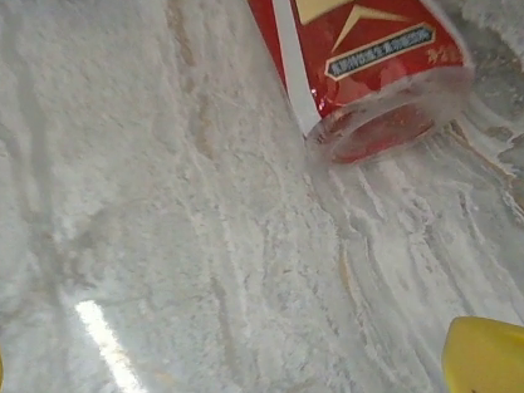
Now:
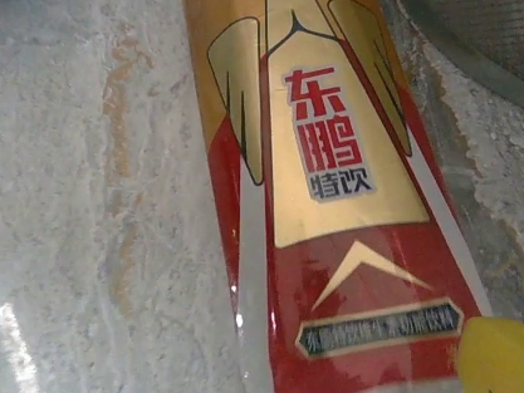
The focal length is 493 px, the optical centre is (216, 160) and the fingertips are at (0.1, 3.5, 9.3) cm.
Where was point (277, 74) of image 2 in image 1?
out of view
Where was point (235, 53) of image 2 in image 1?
out of view
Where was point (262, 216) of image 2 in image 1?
[289, 11]
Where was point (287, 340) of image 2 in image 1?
[319, 75]
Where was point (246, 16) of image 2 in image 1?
out of view
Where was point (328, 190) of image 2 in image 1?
out of view
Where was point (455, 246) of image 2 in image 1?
out of view
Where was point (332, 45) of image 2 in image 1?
out of view
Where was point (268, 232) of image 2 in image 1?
[295, 18]
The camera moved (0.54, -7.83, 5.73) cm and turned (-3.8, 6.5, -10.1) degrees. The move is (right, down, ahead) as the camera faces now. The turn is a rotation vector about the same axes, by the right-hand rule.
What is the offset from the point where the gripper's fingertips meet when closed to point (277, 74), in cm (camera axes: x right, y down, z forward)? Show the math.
In image 1: out of view, so can't triangulate
Depth ≈ 13.4 cm
Right of the camera = (x - centre x) · depth / focal length = (277 - 216) · 13.4 / 493 = 1.7 cm
Down from the camera = (y - centre y) · depth / focal length = (74 - 160) · 13.4 / 493 = -2.3 cm
Offset = (right, down, depth) - fingertips = (1.7, -2.3, 13.4) - (0.1, 3.5, 9.3) = (1.6, -5.8, 4.1) cm
Is that point where the fingertips would close? no
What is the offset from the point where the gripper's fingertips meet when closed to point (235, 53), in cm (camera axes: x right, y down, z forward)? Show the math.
In image 1: out of view, so can't triangulate
Depth ≈ 14.1 cm
Right of the camera = (x - centre x) · depth / focal length = (235 - 216) · 14.1 / 493 = 0.5 cm
Down from the camera = (y - centre y) · depth / focal length = (53 - 160) · 14.1 / 493 = -3.1 cm
Offset = (right, down, depth) - fingertips = (0.5, -3.1, 14.1) - (0.1, 3.5, 9.3) = (0.4, -6.6, 4.8) cm
Is that point where the fingertips would close? no
